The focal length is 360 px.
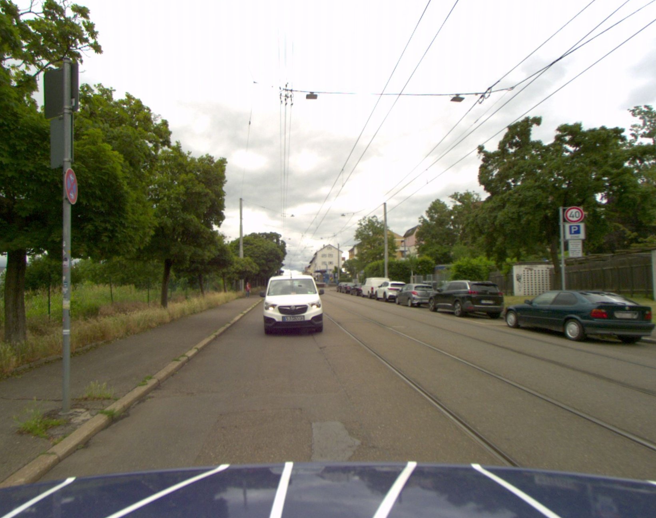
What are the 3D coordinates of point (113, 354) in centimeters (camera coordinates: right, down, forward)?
(-496, 219, 776)

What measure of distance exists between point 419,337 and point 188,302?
11.1m

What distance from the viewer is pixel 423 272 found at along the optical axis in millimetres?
41660

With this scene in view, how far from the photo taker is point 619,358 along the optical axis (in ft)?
31.5

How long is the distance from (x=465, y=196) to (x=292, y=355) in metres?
76.5

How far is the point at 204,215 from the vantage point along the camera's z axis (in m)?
11.9

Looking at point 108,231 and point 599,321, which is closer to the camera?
point 108,231

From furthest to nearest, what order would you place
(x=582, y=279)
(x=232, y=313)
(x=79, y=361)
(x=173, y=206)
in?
1. (x=582, y=279)
2. (x=232, y=313)
3. (x=173, y=206)
4. (x=79, y=361)

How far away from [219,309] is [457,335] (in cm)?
1354

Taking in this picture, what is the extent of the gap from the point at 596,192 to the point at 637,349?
8401mm

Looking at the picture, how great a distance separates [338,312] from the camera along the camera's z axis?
21.4 meters

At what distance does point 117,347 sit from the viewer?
8381 millimetres

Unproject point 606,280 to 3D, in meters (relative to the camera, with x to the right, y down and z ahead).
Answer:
(15.57, 1.32, 22.50)

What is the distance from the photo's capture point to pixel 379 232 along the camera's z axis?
2308 inches

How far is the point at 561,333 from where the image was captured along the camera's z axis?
11.1m

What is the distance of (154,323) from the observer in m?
11.2

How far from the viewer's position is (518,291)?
2785 cm

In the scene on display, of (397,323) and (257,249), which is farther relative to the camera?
(257,249)

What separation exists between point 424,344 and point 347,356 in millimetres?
2759

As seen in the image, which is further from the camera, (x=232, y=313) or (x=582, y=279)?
(x=582, y=279)

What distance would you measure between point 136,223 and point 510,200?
1596 centimetres

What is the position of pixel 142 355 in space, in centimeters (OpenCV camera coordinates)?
(-428, 220, 780)

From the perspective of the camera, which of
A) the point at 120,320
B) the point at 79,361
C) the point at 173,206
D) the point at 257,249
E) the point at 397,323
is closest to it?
the point at 79,361
